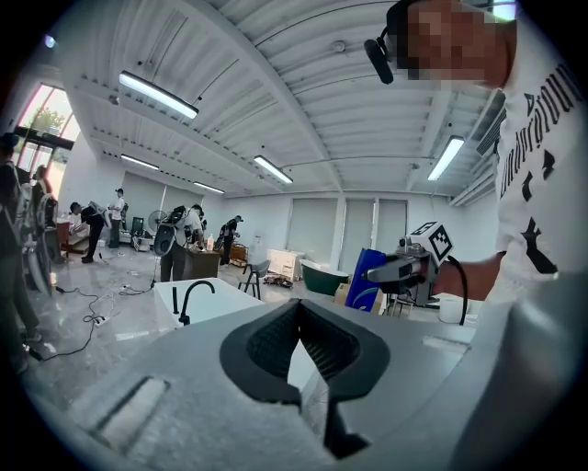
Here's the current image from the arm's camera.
[request] is the surface at [193, 178] further away than 2.1 m from cam
A. Yes B. No
[reply] A
[request] Depth of the surface at [357, 229] from the viewer?
A. 1.77 m B. 3.69 m
[reply] B
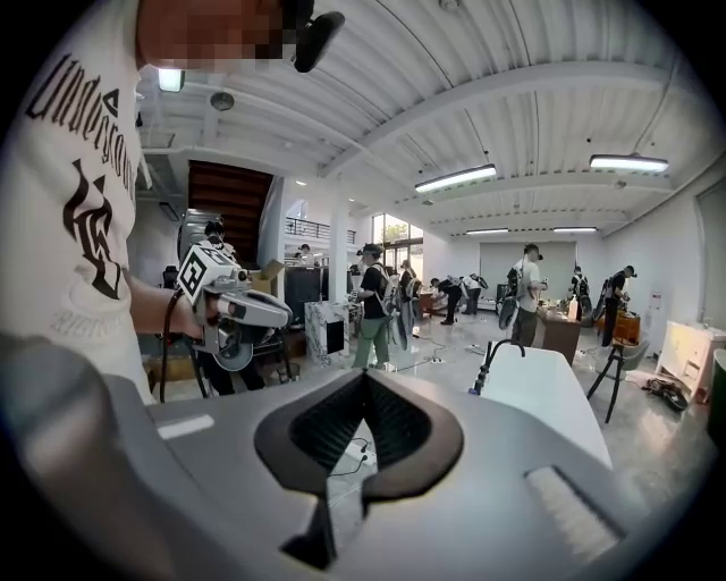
[request] is the surface at [423, 162] further away than 1 m from cam
A. Yes B. No
[reply] A
[request] Depth of the surface at [239, 201] from the viewer?
A. 1.54 m B. 2.40 m
[reply] B
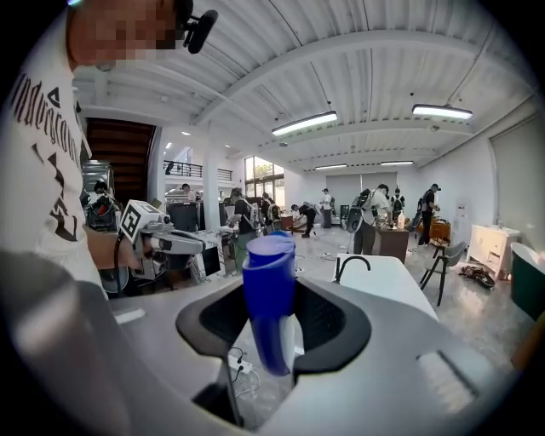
[request] is the surface at [324, 178] further away than 2.3 m from cam
A. No B. Yes
[reply] B
[request] Depth of the surface at [322, 167] from the viewer?
A. 10.05 m B. 4.59 m C. 21.99 m
[reply] B
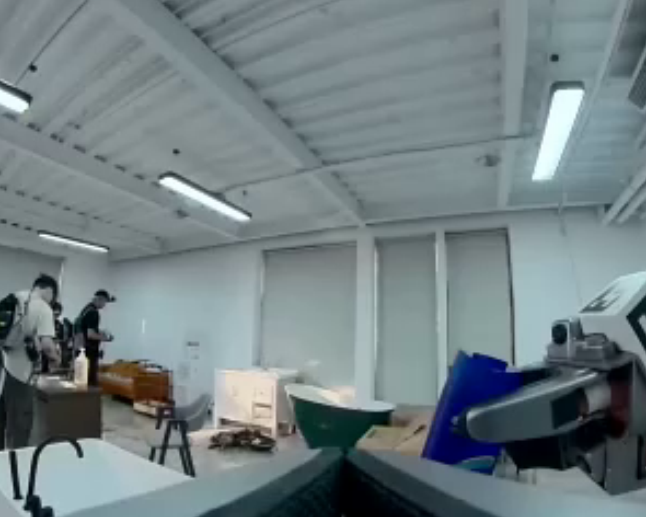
[request] is the surface at [397, 345] further away than 6 m from cam
A. No B. Yes
[reply] A
[request] Depth of the surface at [309, 204] from the viewer?
A. 2.53 m B. 4.24 m
[reply] B
